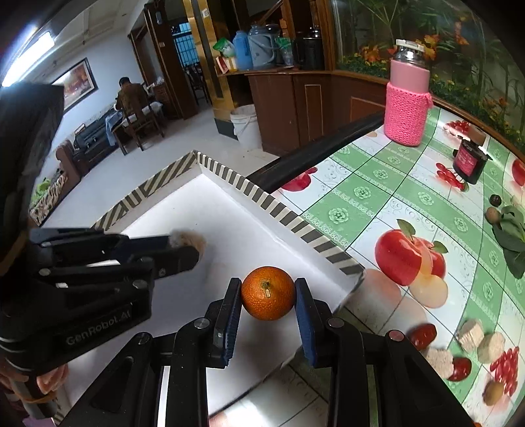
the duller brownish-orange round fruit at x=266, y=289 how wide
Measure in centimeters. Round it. Approximately 3 cm
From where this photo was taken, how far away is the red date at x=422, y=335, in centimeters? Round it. Approximately 10 cm
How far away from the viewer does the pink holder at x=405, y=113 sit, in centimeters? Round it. Approximately 22 cm
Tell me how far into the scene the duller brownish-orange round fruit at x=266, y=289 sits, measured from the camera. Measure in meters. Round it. Approximately 0.10 m
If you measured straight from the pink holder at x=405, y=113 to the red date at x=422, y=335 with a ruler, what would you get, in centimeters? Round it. Approximately 31 cm
